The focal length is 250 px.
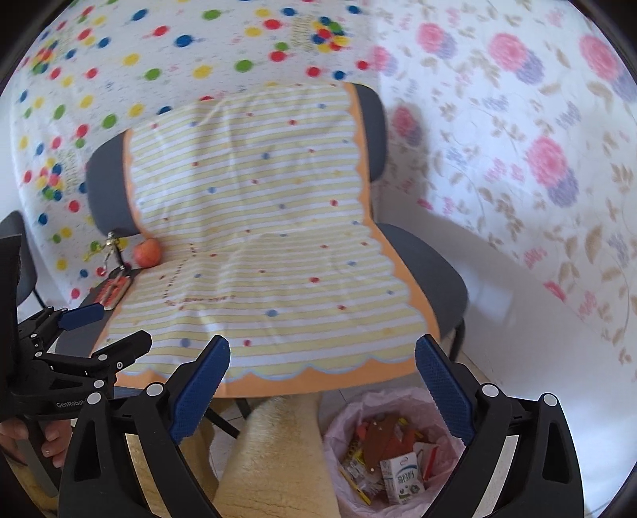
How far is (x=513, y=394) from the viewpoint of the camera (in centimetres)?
53.4

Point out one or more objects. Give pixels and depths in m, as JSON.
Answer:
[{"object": "small milk carton", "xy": [402, 474], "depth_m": 0.325}, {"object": "pink liner", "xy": [350, 411], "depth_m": 0.396}]

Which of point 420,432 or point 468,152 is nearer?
point 420,432

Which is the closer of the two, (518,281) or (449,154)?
(518,281)

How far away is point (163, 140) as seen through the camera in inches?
16.29

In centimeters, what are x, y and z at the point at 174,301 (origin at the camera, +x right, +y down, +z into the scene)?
(-25.6, 5.1, 37.3)

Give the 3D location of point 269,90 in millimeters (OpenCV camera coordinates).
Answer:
(-118, -415, 441)

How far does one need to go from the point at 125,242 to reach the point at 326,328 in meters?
0.728

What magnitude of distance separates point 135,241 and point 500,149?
1075 millimetres

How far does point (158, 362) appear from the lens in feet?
0.892

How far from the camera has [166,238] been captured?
0.530m

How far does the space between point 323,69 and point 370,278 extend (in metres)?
0.695

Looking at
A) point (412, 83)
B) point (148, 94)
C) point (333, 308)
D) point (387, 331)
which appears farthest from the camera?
point (412, 83)

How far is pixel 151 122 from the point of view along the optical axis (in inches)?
15.74

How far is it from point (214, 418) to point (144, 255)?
15.90 inches

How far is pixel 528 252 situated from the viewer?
436 millimetres

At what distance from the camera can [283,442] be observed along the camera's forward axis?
29.2 centimetres

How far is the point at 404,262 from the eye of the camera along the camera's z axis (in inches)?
16.56
